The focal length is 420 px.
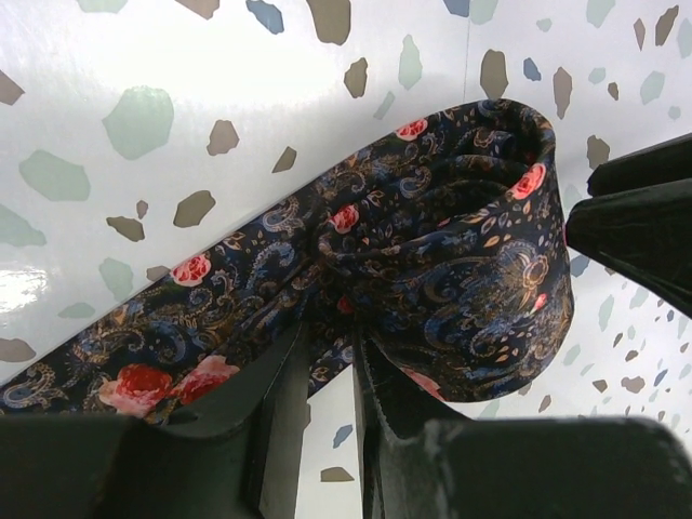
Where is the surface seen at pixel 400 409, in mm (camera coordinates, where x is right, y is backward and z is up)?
(9, -77, -27)

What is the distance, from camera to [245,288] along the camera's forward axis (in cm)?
13.5

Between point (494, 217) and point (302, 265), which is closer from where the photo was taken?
point (494, 217)

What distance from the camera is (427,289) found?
0.359 feet

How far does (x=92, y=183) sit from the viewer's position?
11.3 cm

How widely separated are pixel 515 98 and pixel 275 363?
14.3 cm

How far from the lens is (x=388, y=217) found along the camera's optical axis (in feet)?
0.48

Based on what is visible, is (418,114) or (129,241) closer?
(129,241)

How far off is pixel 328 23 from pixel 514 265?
93mm

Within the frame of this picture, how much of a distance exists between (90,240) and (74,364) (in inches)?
1.42

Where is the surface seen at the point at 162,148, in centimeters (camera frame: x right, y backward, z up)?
(-5.4, -11.9, 3.2)

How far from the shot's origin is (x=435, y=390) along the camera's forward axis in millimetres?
132

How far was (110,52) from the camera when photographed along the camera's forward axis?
107 mm

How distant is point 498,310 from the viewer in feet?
0.36

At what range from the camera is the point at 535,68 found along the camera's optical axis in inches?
6.78

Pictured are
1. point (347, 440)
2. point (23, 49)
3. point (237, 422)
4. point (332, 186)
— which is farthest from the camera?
point (347, 440)

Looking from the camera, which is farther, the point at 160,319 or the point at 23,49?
the point at 160,319

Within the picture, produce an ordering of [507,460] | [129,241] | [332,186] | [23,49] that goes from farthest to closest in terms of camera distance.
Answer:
[332,186], [129,241], [23,49], [507,460]

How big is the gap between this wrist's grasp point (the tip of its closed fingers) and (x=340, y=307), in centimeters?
0.9

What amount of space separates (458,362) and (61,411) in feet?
0.38

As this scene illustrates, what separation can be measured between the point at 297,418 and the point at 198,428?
0.08m

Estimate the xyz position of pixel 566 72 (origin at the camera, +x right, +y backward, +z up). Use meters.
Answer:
(0.092, -0.180, 0.082)

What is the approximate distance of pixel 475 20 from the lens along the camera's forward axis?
153 millimetres

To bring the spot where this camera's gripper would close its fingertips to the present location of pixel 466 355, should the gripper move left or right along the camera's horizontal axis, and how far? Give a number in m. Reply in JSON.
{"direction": "right", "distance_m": 0.040}

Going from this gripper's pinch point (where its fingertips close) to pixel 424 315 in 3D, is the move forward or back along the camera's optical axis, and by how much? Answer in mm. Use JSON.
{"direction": "back", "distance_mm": 34}

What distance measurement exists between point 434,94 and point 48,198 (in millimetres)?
127

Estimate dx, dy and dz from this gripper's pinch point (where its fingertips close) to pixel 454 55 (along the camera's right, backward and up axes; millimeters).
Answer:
(45, -5, 100)
